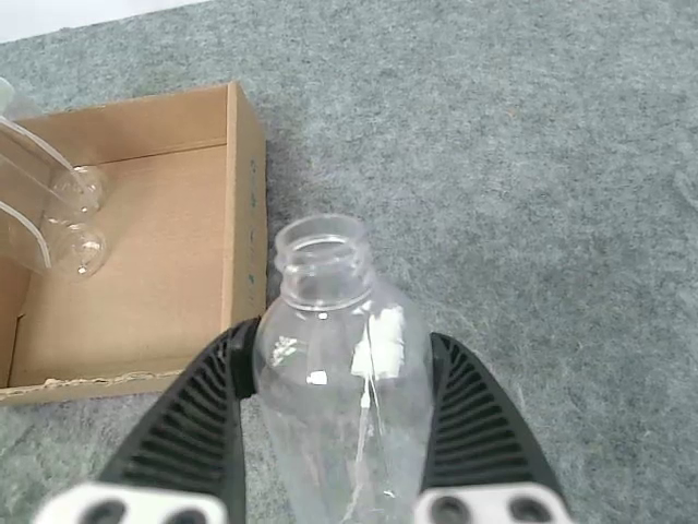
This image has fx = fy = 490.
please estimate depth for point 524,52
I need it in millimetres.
That's 337 millimetres.

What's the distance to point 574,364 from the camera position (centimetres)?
Approximately 24.8 centimetres.

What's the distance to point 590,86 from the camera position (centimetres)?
Maybe 31.8 centimetres.

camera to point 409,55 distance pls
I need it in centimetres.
The depth is 35.1 centimetres.

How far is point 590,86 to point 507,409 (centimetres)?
Looks like 28.7 centimetres.

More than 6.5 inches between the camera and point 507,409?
no

